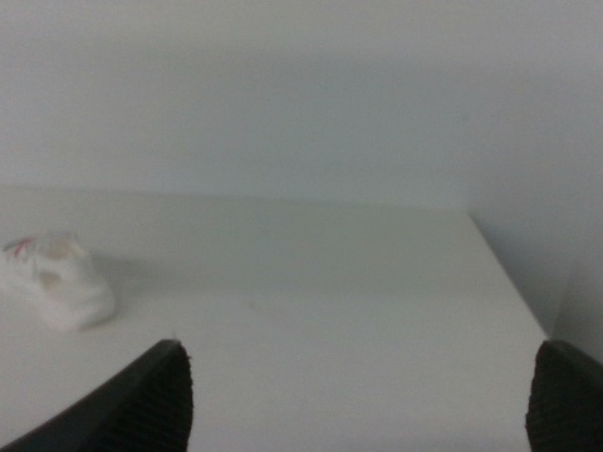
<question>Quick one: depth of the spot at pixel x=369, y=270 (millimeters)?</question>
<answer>529</answer>
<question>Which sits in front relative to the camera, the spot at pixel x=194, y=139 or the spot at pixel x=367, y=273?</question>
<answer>spot at pixel x=367, y=273</answer>
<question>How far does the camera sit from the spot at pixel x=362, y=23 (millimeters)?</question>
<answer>576</answer>
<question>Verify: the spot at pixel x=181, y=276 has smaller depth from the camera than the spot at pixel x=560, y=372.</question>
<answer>No.</answer>
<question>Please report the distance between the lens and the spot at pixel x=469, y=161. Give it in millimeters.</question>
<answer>640</answer>
